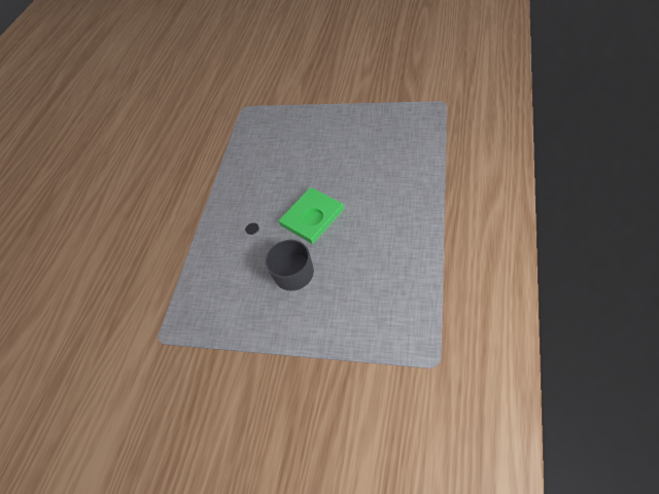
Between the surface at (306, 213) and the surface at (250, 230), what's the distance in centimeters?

7.9 cm.

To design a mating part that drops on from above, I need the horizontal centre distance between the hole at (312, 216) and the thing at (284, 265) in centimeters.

8.2 cm.

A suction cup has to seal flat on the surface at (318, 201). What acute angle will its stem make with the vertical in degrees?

0°.

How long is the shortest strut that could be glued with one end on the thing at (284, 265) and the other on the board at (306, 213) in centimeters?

2.1 cm.

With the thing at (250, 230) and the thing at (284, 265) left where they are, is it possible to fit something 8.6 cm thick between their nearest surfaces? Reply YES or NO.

NO.

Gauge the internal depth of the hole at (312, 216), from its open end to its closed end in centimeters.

0.7 cm.

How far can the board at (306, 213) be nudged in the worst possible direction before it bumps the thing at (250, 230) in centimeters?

2.9 cm.

